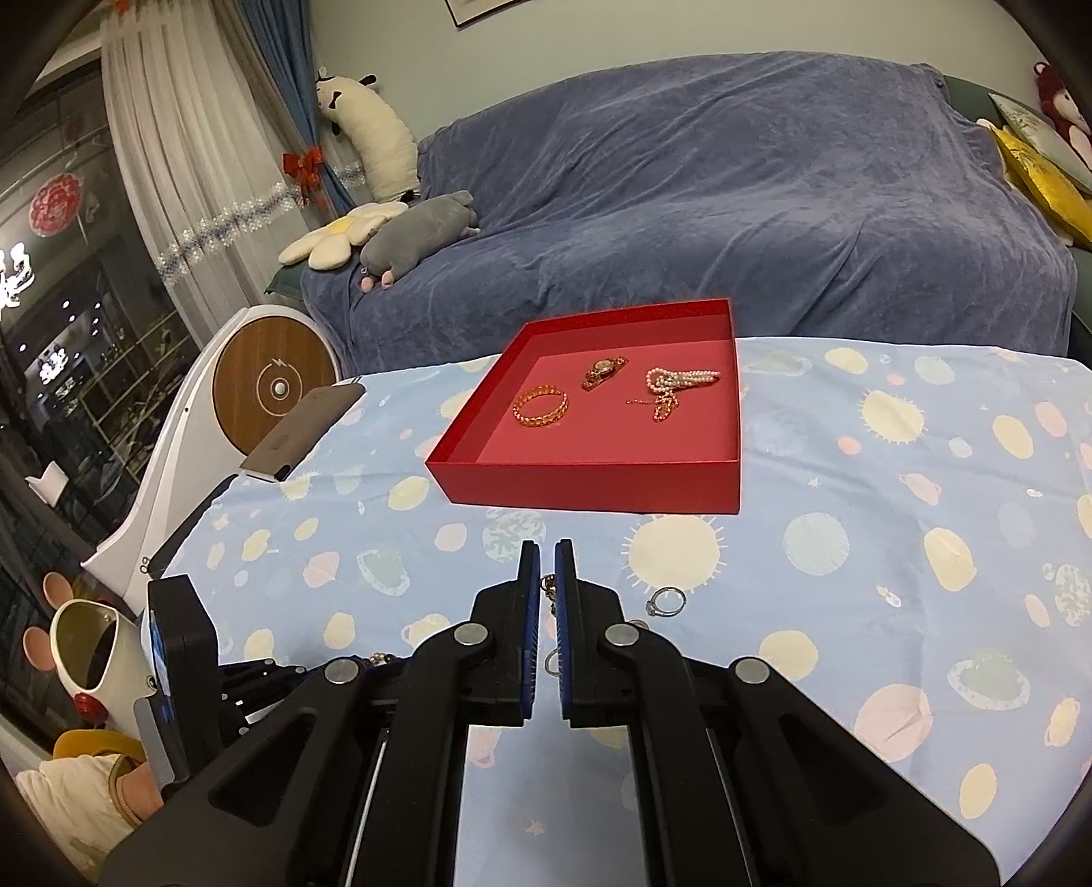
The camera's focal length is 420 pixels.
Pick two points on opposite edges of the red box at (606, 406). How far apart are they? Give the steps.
True span ≈ 25.1 cm
Endpoints: (463, 406), (738, 406)
Span in pixels = 738 − 463 = 275 px
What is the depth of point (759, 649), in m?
0.189
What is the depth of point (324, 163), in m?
1.325
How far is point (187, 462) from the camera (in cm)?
83.2
